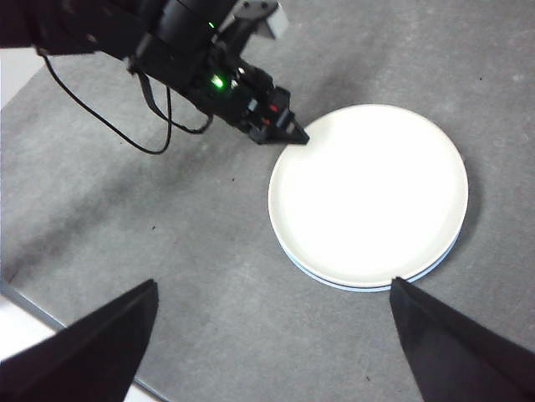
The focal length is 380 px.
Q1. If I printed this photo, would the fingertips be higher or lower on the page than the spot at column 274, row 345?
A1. In the photo, the fingertips appear higher than the spot at column 274, row 345.

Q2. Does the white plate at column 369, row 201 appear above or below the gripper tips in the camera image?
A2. The white plate at column 369, row 201 appears above the gripper tips in the camera image.

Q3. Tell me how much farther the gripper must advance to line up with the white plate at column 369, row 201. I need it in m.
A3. About 0.291 meters.

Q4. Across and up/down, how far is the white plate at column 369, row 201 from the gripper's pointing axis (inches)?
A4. You'd move 4.2 inches to the right and 3.3 inches down.

